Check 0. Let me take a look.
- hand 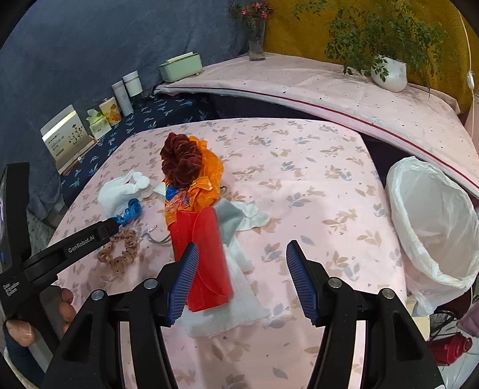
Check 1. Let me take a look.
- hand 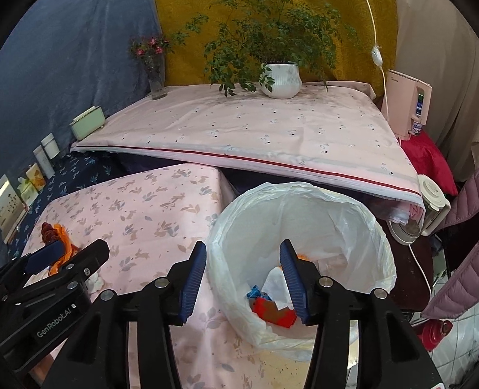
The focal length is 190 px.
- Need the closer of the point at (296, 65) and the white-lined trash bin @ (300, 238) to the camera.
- the white-lined trash bin @ (300, 238)
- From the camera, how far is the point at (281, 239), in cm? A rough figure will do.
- 38 centimetres
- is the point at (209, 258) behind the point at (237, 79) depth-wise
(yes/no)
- no
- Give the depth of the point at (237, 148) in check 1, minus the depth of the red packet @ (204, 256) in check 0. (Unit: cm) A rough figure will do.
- 22 centimetres
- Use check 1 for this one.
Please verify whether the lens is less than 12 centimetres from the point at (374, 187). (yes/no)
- no
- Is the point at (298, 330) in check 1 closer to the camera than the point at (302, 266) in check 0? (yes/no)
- no
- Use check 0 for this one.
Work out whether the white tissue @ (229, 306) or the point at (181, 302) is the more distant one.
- the white tissue @ (229, 306)
